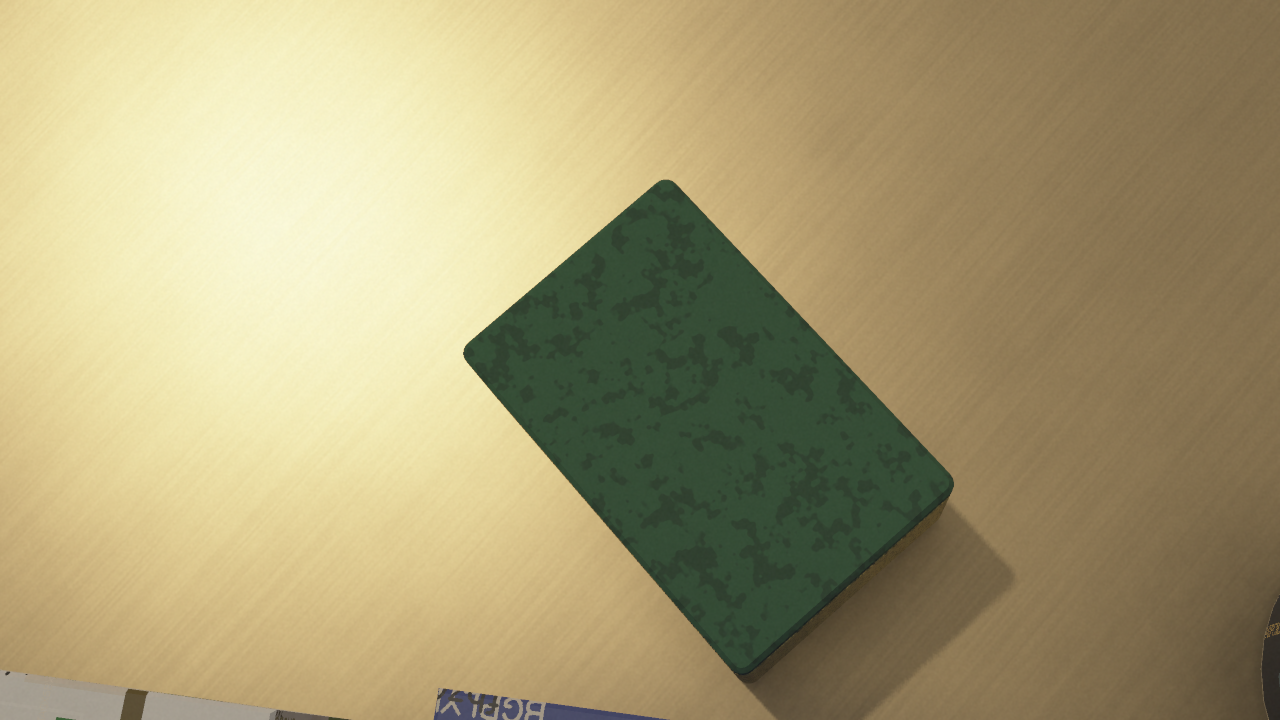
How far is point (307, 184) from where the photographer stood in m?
0.389

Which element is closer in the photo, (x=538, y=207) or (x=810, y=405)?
(x=810, y=405)

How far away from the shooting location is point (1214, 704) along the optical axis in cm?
33.8

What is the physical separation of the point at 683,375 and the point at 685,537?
0.033 m

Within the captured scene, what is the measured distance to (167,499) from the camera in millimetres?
373

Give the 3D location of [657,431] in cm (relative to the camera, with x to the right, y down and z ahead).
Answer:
(0.4, 1.4, 32.8)

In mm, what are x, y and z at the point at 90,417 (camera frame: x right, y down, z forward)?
(-128, 13, 380)

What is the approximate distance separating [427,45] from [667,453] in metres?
0.131

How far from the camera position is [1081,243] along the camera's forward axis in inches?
14.40

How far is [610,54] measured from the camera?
0.390m

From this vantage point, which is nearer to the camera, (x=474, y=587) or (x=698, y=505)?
(x=698, y=505)

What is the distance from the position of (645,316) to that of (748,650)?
2.78 inches

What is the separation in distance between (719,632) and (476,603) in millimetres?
67

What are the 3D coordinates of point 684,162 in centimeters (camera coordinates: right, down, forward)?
(1.0, -4.6, 38.1)

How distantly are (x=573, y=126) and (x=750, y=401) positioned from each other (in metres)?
0.095

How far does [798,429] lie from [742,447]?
1.2 cm

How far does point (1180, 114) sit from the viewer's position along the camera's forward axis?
0.371m

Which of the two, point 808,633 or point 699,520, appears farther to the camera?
point 808,633

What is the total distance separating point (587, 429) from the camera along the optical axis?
32.9 centimetres

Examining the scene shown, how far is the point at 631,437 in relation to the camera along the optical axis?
12.91 inches

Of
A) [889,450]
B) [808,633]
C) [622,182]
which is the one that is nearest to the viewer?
[889,450]

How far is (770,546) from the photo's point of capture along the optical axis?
0.320 m

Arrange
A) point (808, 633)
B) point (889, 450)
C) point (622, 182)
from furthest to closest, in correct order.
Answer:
point (622, 182) > point (808, 633) > point (889, 450)
